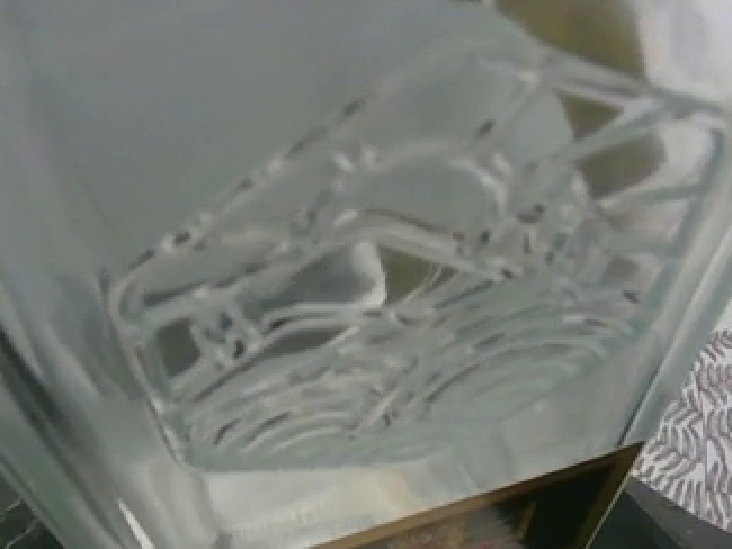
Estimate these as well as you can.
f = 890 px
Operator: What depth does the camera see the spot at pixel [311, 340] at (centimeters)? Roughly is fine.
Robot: 7
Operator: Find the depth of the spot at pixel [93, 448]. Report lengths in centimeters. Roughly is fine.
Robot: 7
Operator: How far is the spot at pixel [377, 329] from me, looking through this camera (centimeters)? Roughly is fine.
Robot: 7
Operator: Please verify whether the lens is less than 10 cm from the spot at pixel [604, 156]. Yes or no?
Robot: yes
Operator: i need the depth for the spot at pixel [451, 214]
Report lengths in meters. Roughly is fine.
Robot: 0.06
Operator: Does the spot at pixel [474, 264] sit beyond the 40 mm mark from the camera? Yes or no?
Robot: yes
